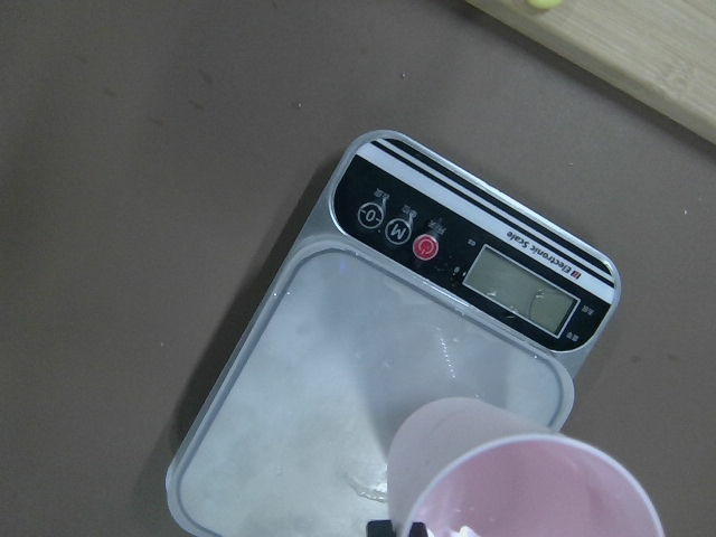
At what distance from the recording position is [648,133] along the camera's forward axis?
0.259 m

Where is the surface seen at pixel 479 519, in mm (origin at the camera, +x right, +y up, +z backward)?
(50, -103, -215)

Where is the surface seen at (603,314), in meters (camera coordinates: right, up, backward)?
(0.116, -0.021, -0.247)

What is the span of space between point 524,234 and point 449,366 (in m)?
0.070

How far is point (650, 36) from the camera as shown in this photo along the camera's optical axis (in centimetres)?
23.7

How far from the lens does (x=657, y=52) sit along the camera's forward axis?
238 mm

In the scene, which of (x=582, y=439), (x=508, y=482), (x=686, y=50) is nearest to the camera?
(x=508, y=482)

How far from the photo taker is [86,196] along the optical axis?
245 millimetres

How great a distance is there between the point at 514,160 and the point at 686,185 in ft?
0.298

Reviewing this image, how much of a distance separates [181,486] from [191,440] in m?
0.021

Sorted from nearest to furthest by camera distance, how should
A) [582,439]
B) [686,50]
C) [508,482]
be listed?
1. [508,482]
2. [686,50]
3. [582,439]

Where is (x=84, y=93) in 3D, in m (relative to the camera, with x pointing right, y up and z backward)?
(-0.126, 0.082, -0.239)

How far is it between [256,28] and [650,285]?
233 mm

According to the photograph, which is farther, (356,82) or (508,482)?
(356,82)

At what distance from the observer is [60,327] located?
9.88 inches

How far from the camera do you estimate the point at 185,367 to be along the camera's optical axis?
25.7 cm

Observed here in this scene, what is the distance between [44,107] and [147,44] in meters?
0.056

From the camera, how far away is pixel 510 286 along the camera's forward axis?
0.241 meters

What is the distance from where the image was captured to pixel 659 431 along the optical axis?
0.279 m

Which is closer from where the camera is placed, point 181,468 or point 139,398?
point 181,468

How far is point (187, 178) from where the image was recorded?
0.808ft

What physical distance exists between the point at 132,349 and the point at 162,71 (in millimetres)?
133

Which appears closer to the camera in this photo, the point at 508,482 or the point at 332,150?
the point at 508,482
